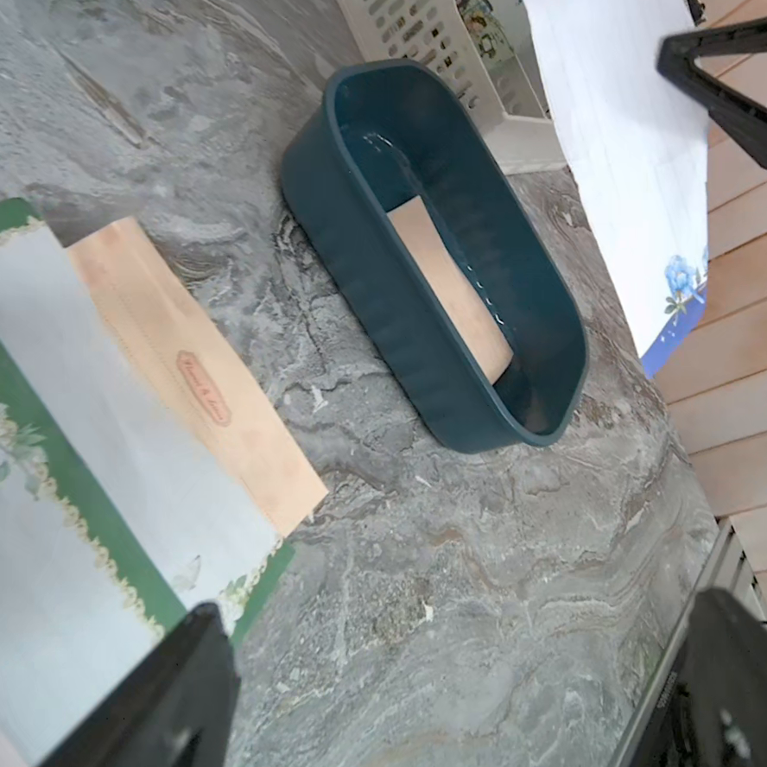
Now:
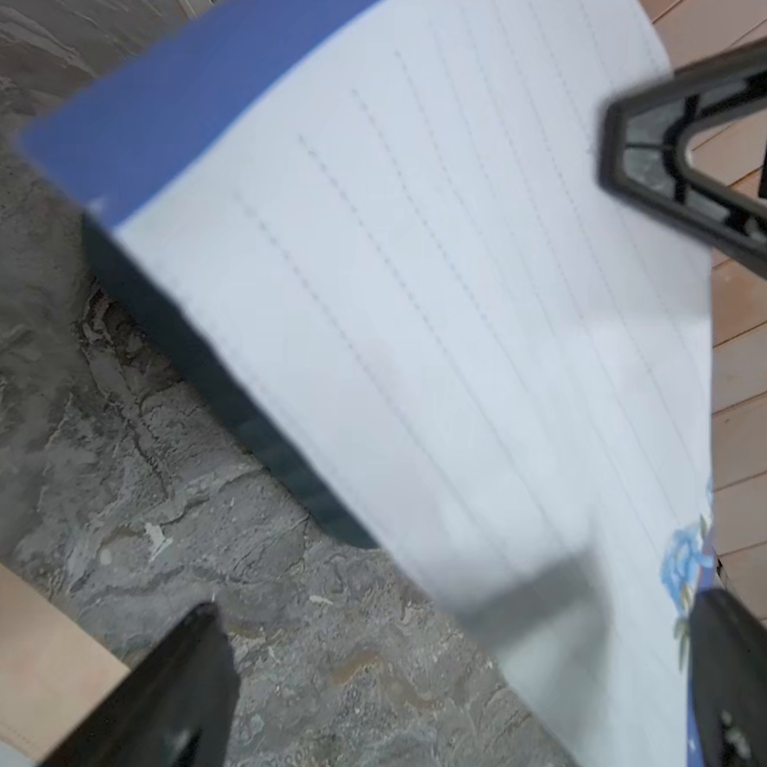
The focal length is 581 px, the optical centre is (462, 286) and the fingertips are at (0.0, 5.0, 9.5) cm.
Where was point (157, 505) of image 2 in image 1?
[319, 375]
